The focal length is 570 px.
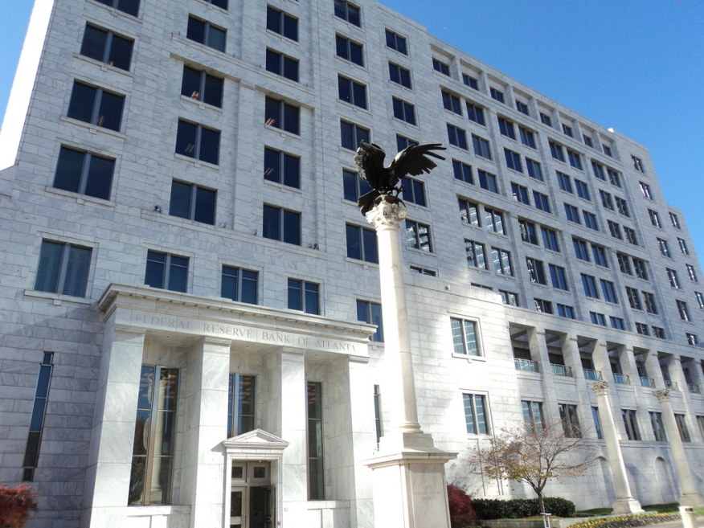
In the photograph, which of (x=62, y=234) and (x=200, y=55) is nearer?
(x=62, y=234)

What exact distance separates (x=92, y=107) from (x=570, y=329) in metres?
37.2

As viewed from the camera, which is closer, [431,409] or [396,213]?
[396,213]

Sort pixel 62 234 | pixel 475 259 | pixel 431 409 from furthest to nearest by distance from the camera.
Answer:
pixel 475 259 → pixel 431 409 → pixel 62 234

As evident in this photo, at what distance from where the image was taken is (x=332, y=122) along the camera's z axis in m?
37.6

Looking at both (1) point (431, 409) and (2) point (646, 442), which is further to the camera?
(2) point (646, 442)

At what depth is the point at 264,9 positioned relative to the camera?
123ft

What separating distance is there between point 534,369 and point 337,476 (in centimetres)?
2071

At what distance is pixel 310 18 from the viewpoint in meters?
40.4

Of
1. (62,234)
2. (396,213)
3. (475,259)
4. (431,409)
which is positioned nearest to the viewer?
(396,213)

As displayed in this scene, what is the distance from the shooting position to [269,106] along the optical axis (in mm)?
35531

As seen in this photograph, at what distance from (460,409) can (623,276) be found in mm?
31903

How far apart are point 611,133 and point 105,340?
63.1 metres

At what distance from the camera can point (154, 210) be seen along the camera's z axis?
90.7 ft

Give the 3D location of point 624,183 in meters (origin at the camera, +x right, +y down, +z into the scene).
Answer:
(31.31, -9.25, 65.19)

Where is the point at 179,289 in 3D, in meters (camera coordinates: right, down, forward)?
(-8.22, 1.23, 27.00)

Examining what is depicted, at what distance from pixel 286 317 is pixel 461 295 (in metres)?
15.5

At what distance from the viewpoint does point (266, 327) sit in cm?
2572

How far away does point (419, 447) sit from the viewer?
15898 millimetres

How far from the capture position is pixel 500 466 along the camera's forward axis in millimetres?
31641

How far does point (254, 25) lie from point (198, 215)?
14938mm

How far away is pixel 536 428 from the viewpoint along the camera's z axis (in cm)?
3553

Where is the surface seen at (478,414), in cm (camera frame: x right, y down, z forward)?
(790, 938, 3534)
